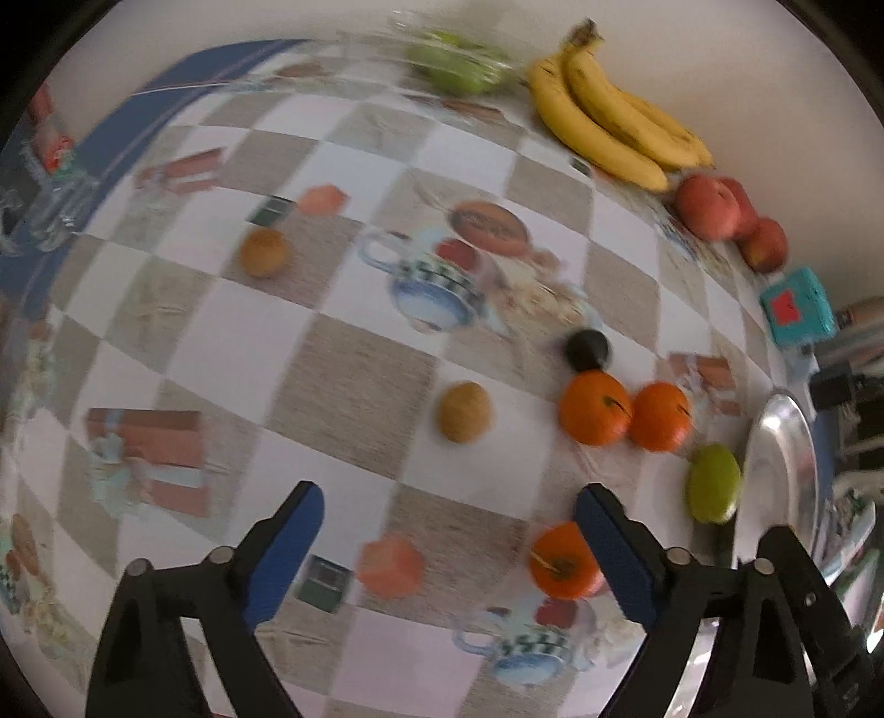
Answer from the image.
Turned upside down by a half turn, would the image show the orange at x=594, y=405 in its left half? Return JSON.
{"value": "yes"}
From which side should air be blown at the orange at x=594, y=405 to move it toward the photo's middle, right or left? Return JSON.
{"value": "right"}
